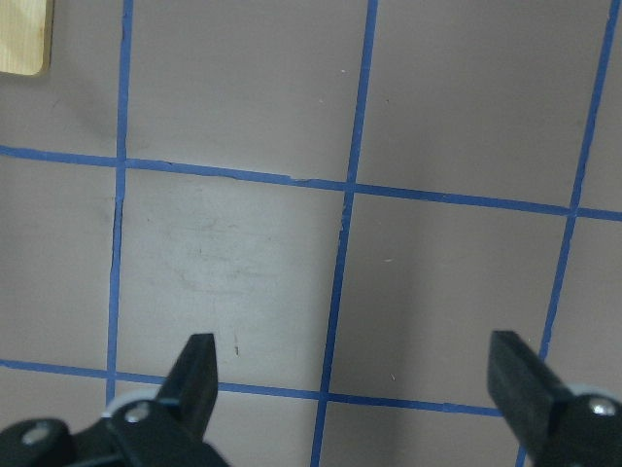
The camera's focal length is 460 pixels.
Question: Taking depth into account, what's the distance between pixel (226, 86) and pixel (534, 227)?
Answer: Approx. 13.7 inches

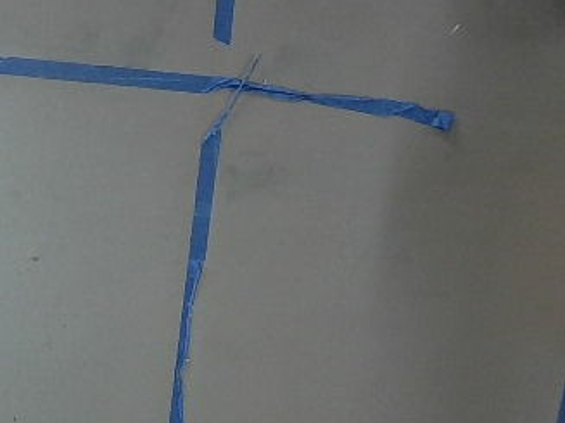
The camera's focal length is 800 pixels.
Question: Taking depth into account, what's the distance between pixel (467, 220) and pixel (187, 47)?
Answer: Approx. 7.4 inches

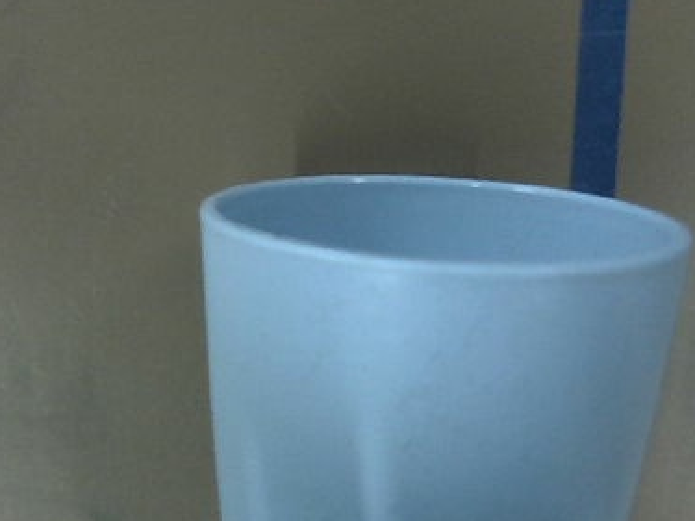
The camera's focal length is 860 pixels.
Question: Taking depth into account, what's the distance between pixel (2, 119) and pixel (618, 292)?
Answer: Approx. 4.8 inches

